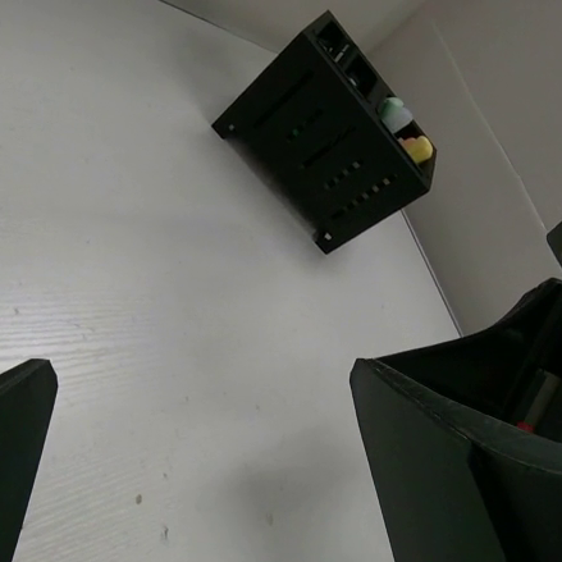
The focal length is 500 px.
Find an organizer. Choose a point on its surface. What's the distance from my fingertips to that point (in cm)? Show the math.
Where the fingertips would meet: at (201, 369), depth ≈ 14.9 cm
Organizer: at (307, 120), depth ≈ 47.6 cm
Ahead = object depth - fingertip depth = 47.6 - 14.9 = 32.7 cm
Right of the fingertips ≈ 8.8 cm
Down from the fingertips ≈ -20.1 cm
Distance = √(ahead² + right² + down²) = √(32.7² + 8.8² + (-20.1)²) = 39.4 cm
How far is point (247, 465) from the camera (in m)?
0.366
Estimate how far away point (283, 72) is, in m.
0.455
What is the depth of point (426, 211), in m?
0.790
